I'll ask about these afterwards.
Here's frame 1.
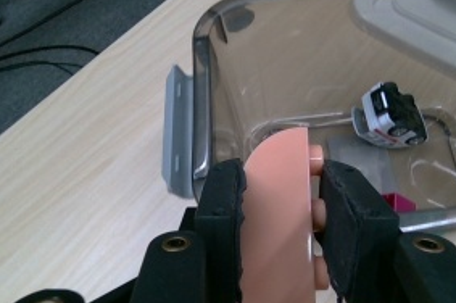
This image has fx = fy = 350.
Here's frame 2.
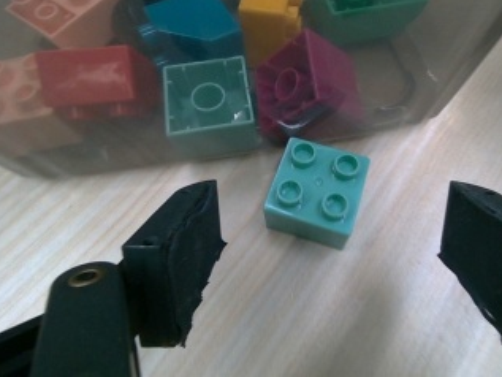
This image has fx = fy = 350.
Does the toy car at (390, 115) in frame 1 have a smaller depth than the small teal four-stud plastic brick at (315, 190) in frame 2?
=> No.
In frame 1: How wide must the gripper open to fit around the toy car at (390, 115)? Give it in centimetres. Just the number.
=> 6.0
